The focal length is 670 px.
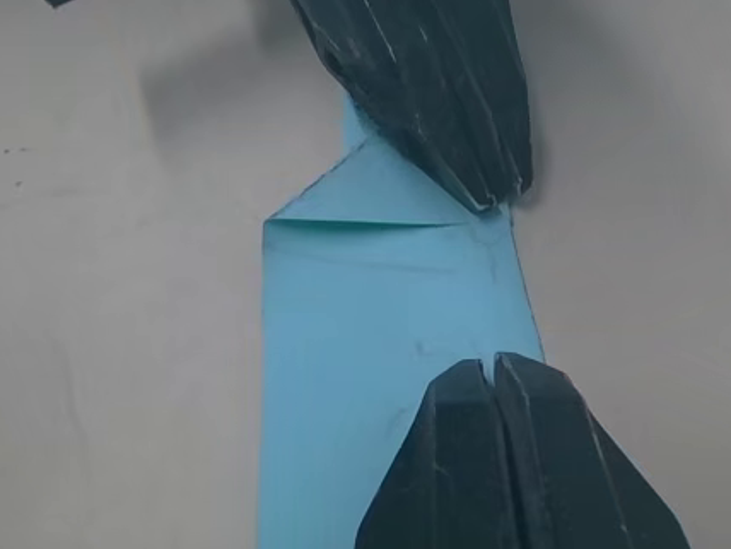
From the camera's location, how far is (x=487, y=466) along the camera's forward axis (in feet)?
0.222

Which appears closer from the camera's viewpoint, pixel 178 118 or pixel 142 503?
pixel 142 503

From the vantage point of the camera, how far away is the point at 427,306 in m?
0.107

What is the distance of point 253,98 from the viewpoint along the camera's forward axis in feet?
0.474

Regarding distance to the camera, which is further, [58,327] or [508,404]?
[58,327]

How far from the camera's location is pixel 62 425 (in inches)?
4.39

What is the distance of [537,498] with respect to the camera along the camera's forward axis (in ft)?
0.205

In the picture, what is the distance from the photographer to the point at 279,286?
0.370ft

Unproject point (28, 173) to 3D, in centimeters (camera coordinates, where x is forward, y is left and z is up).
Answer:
(14.6, 6.9, 2.1)

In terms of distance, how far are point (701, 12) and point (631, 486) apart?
114 millimetres

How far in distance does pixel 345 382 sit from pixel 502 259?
0.109 ft

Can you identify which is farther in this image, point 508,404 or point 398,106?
point 398,106

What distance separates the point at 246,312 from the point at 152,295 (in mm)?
18

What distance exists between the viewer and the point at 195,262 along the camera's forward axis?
0.126m

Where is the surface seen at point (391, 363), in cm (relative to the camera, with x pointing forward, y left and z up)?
(10.2, -0.4, -1.4)

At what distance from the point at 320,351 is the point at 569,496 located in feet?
0.167

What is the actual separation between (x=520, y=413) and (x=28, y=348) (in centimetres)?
9.0

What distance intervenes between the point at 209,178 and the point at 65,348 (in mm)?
41

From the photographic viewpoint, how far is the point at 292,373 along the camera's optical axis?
0.104 metres

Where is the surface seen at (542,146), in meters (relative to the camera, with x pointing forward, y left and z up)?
(0.127, -0.034, 0.025)

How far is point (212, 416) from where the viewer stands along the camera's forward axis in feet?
0.355
